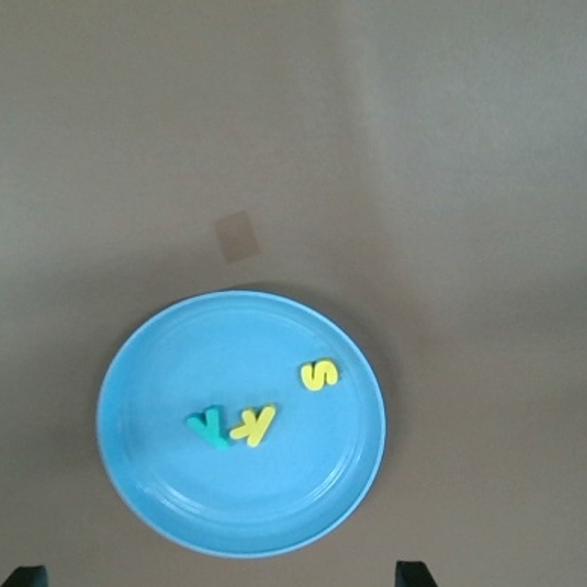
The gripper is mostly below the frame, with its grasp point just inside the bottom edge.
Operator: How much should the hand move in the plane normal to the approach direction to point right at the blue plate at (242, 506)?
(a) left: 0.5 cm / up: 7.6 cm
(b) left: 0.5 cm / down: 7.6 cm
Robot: (b)
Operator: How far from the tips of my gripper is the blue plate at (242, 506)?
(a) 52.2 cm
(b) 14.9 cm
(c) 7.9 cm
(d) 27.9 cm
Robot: (d)
